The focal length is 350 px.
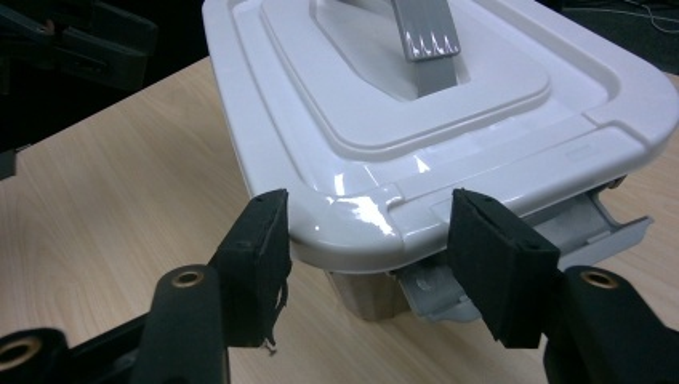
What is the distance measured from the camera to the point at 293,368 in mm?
207

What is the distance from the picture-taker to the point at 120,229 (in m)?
0.287

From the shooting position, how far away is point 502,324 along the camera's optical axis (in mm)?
71

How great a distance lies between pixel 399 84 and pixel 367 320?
0.477ft

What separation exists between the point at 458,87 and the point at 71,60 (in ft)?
0.665

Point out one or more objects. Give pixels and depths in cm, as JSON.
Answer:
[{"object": "grey latch", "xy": [602, 242], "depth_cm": 10.9}]

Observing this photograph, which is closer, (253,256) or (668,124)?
(253,256)

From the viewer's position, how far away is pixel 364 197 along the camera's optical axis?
115 millimetres

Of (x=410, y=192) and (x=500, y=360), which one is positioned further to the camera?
(x=500, y=360)

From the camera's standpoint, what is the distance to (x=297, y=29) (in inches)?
7.58

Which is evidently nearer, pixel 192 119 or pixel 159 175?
pixel 159 175

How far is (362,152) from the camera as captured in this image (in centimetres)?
13.1

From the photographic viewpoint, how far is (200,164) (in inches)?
12.85

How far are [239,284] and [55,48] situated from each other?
7.74 inches

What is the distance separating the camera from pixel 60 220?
0.984 feet

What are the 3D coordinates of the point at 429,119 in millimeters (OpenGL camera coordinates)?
(36, 29, -138)

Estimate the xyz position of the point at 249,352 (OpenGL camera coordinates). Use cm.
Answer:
(-5.6, -10.0, -21.5)

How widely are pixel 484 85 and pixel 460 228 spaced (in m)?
0.087
